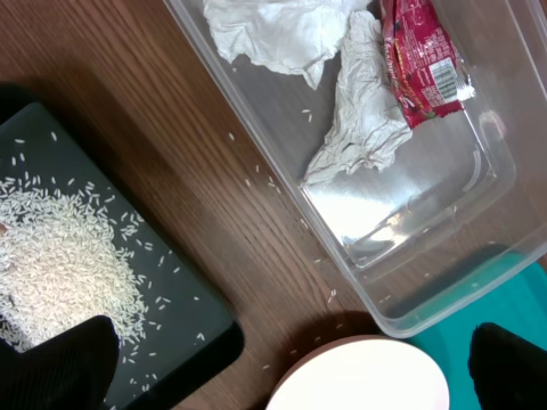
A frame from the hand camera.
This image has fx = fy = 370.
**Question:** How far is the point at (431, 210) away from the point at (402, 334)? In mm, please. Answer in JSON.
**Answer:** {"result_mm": 140}

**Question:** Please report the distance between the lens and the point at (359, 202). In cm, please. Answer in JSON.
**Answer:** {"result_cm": 32.9}

